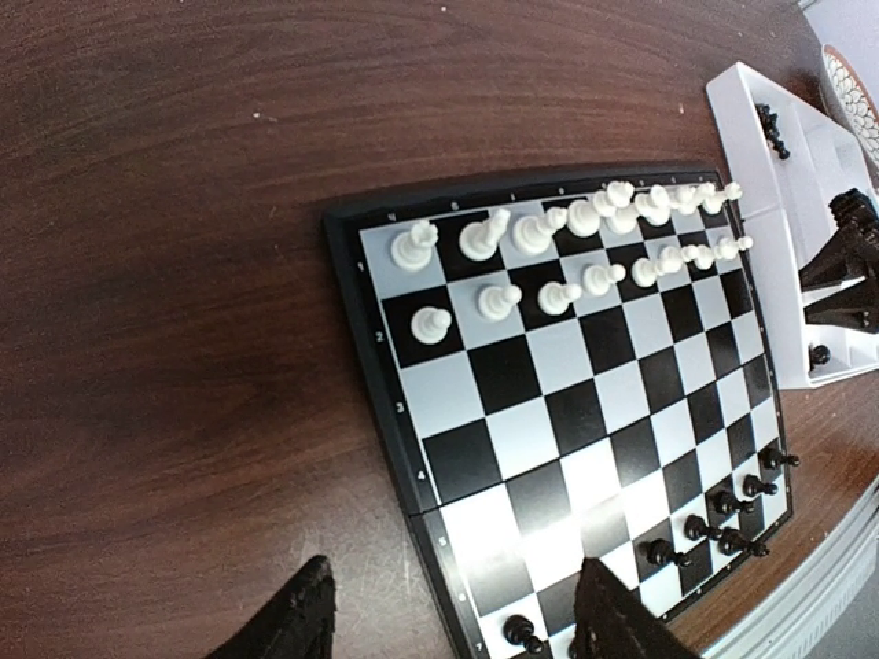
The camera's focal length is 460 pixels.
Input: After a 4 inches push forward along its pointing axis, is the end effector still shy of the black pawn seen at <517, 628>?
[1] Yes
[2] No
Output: [2]
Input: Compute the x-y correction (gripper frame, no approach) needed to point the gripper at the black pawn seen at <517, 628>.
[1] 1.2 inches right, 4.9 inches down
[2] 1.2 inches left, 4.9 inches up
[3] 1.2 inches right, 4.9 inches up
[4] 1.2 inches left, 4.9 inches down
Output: [1]
